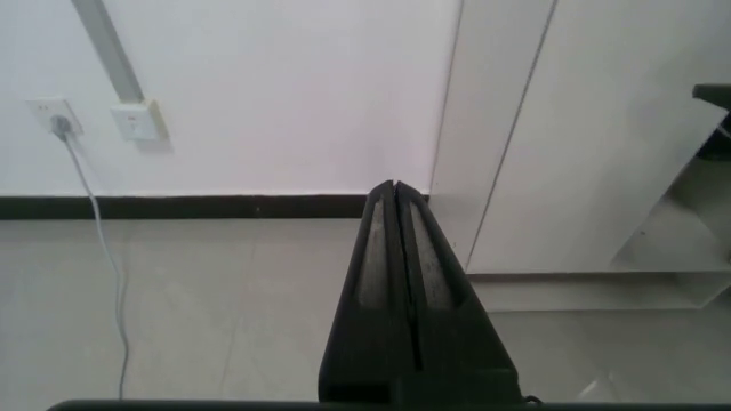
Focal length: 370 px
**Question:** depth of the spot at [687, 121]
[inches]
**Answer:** 14.6

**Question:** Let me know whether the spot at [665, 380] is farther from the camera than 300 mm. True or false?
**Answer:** True.

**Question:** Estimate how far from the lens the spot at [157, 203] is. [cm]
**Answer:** 67.1

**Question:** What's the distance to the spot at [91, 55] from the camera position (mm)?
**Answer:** 511

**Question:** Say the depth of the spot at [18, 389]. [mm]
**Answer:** 516

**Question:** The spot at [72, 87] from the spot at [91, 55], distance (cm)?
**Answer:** 6.7

